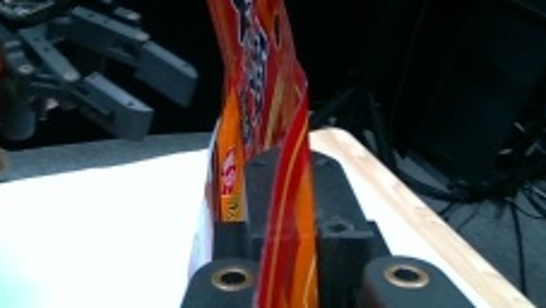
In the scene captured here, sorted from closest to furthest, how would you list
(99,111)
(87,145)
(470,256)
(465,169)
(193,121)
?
(99,111), (470,256), (87,145), (193,121), (465,169)

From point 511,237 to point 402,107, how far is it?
55.6cm

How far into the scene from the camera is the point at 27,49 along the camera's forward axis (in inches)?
10.84

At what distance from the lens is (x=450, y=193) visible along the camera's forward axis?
1862 mm

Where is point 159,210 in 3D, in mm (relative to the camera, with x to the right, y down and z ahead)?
(-128, 64, 582)

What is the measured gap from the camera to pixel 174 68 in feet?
1.02

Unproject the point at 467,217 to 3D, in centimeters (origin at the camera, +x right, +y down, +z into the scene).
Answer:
(65.3, 21.5, 179.4)

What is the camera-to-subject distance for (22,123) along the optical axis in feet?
1.16

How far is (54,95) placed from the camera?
274 mm

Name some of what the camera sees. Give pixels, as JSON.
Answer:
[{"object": "pouch", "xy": [265, 107]}]

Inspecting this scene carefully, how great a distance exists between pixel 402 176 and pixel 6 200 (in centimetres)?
151.2

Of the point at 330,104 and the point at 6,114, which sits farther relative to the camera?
the point at 330,104

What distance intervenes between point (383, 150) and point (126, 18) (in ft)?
4.92

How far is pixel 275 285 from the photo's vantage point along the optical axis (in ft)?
0.23

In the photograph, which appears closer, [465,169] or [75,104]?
[75,104]

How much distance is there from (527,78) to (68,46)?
156.1 cm

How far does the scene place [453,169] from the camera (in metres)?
1.85

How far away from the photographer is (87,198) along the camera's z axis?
0.57 m
